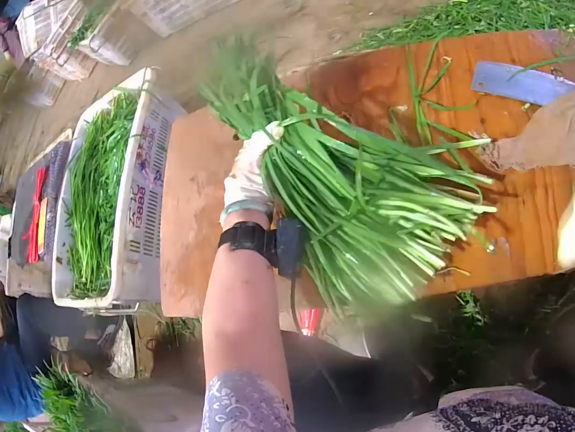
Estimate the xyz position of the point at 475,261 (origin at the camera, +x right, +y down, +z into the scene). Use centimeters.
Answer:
(23.0, 5.8, 36.2)

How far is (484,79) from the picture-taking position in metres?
0.400

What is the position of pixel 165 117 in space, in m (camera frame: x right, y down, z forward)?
(-0.392, -0.290, 0.945)

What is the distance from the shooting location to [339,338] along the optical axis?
2.603 ft

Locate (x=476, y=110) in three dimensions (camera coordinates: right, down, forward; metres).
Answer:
(0.260, -0.155, 0.401)

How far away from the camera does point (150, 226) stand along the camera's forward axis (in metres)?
0.853

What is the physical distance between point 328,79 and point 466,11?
2.056 ft

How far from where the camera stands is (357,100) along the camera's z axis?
0.489m

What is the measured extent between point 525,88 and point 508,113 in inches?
2.34

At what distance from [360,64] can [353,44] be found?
0.582m

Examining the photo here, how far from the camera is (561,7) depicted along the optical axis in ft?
2.040

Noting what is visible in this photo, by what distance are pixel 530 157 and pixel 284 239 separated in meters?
0.335

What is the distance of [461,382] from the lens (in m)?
0.609

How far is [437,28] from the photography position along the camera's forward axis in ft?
2.679

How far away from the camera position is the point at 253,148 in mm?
420

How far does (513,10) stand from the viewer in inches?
25.63
